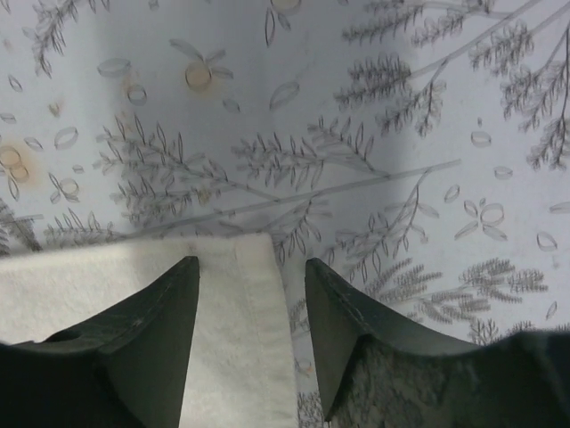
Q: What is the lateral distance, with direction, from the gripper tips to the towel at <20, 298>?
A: 100 mm to the left
